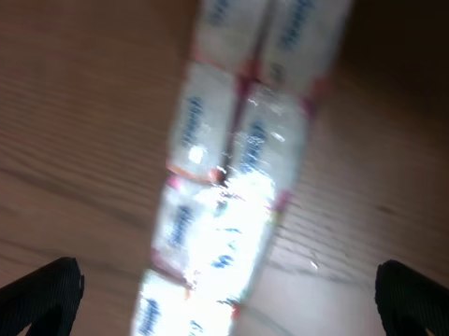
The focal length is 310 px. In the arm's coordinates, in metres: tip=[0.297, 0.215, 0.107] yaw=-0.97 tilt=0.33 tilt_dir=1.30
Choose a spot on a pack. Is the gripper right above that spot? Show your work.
Pack: pixel (235, 177)
Spot straight below the gripper: (250, 215)
Gap right in the image ≈ -0.008 m
Gap up in the image ≈ 0.019 m
Image right, in the arm's axes = (cos(yaw), sin(yaw)) = (cos(-0.97), sin(-0.97)) = (0.565, -0.825)
Image up, in the arm's axes = (-sin(yaw), cos(yaw)) = (0.825, 0.565)
Move = gap right × image right + gap up × image up = -0.008 × (0.565, -0.825) + 0.019 × (0.825, 0.565) = (0.011, 0.017) m
Goal = tip + move = (0.297, 0.215) + (0.011, 0.017) = (0.308, 0.232) m
Distance to move = √(0.011² + 0.017²) = 0.02025 m
Lined up (within 0.02 m)? 0.02025 ≥ 0.02, so no
